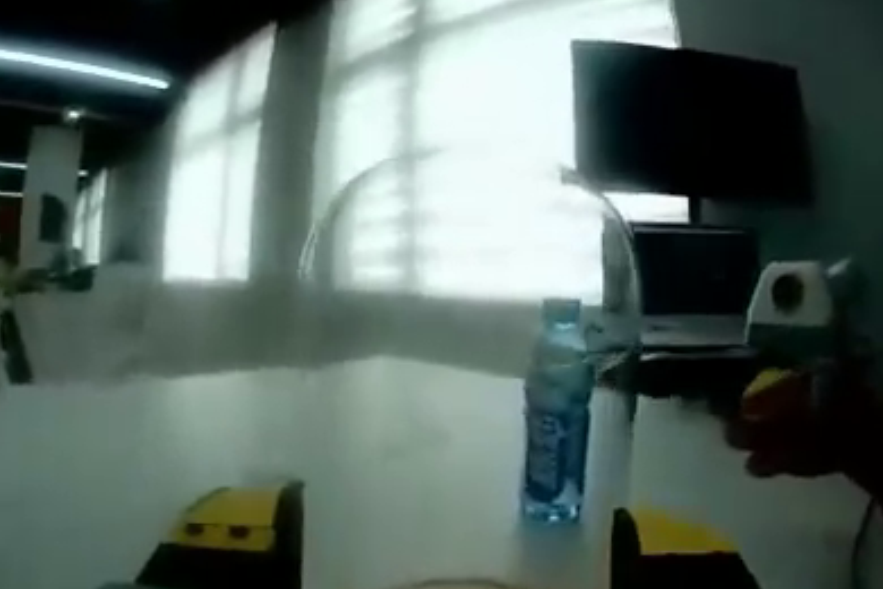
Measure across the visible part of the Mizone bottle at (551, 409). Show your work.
Real span ≈ 5.7 cm
Edge pixels: (525, 409), (589, 410)
Apparent span = √((589 - 525)² + (410 - 409)²) = 64 px
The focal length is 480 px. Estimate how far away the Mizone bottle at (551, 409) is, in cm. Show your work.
Depth = focal length × real span / apparent span = 480 × 5.7 / 64 = 42.8 cm
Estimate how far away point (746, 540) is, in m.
0.334
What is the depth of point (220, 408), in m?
0.738
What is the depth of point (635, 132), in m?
1.030
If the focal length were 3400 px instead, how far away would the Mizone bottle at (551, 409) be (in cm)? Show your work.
Depth = focal length × real span / apparent span = 3400 × 5.7 / 64 = 302.8 cm
